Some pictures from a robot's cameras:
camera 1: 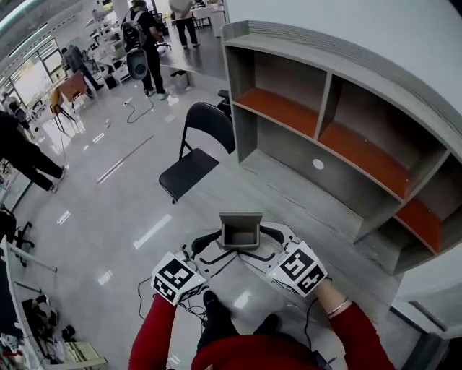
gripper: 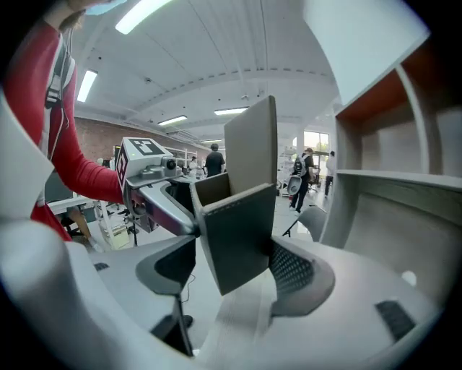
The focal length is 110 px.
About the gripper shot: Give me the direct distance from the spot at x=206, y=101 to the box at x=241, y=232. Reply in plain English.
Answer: Just about 131.6 inches.
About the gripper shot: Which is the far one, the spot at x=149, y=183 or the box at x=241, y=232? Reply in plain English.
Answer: Looks like the spot at x=149, y=183.
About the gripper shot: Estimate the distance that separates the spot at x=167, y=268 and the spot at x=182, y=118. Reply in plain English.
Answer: That's roughly 141.5 inches.
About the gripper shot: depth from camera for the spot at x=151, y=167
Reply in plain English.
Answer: It's roughly 5.9 inches from the lens.
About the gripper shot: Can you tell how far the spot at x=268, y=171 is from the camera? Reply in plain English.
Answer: Close to 3.4 inches.
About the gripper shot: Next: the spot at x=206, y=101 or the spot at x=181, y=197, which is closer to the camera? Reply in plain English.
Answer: The spot at x=181, y=197 is in front.
